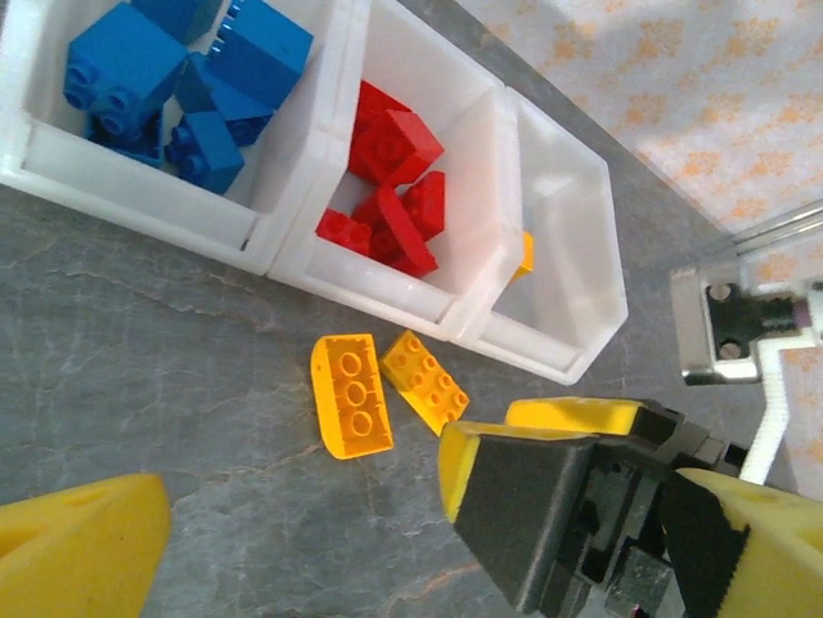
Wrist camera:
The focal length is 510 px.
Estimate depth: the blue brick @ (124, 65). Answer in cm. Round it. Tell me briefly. Its depth is about 21 cm.
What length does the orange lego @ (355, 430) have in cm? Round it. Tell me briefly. I'd say 6 cm.
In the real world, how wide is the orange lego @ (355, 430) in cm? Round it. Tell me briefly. roughly 4 cm
